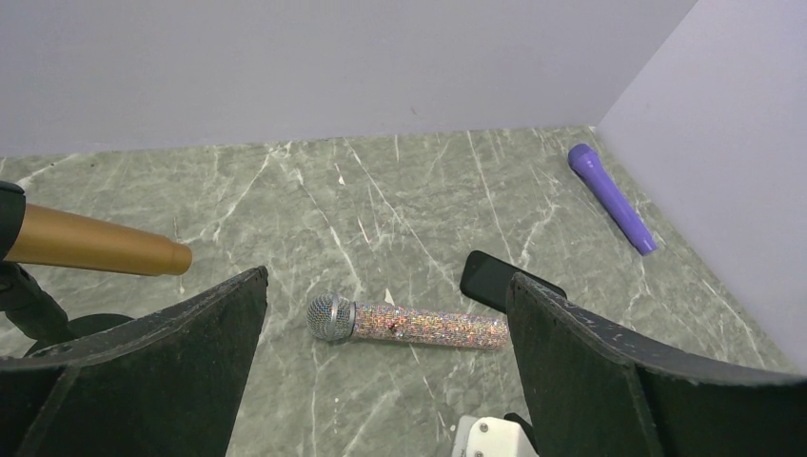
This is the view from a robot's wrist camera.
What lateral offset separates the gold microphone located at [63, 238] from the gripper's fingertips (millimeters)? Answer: 188 millimeters left
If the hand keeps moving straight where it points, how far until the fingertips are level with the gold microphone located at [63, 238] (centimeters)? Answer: 6.1 centimeters
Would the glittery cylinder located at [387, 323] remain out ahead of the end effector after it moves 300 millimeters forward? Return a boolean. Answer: false
